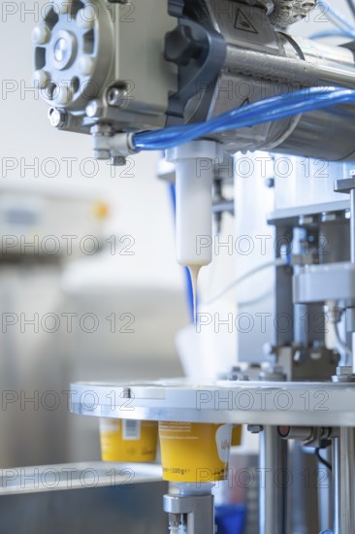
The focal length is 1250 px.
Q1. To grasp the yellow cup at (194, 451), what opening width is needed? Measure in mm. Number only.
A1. 63

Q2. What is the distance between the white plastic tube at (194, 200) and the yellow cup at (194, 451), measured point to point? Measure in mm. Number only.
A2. 234

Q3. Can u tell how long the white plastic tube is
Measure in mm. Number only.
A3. 117

